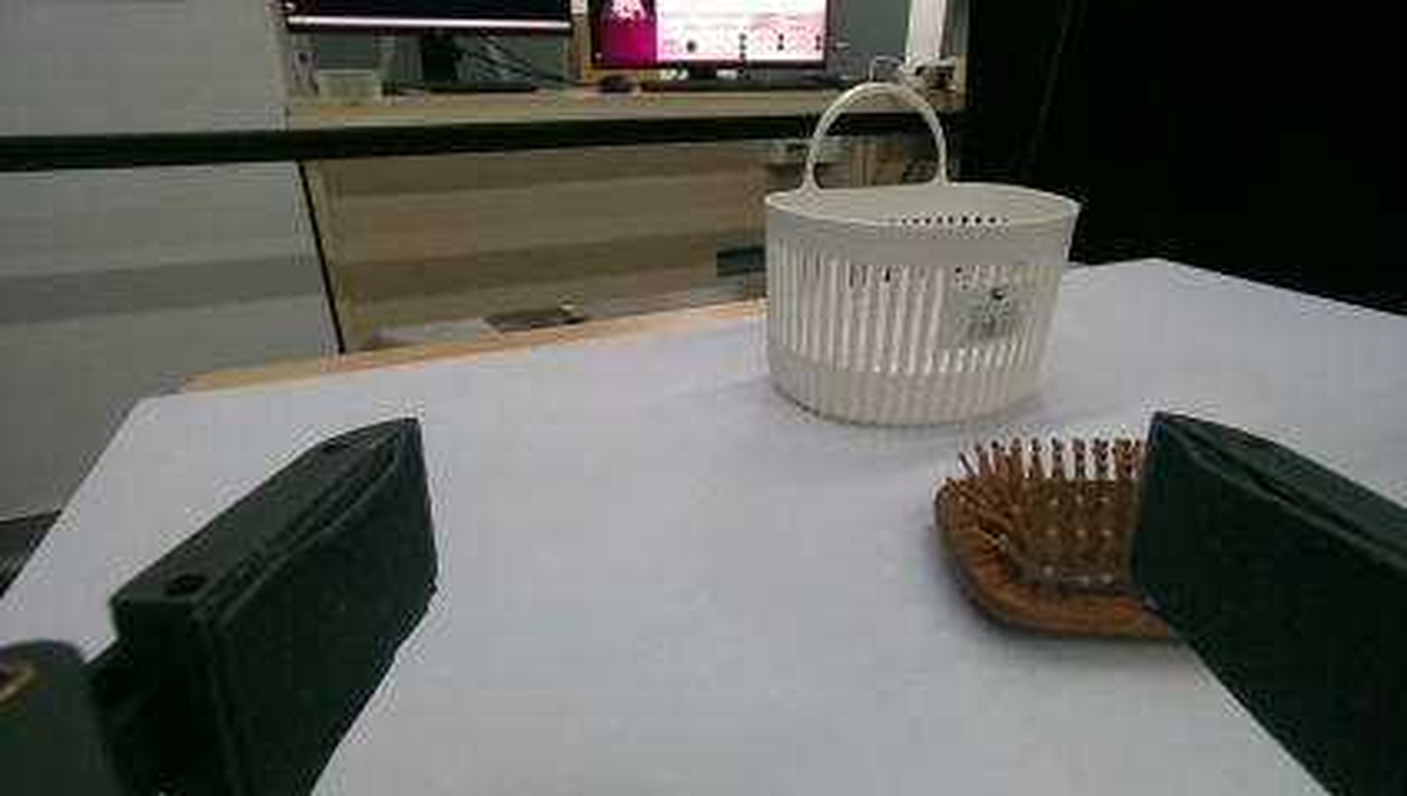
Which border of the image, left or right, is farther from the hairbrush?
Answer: Left.
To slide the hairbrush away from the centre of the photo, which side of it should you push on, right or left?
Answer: Left.
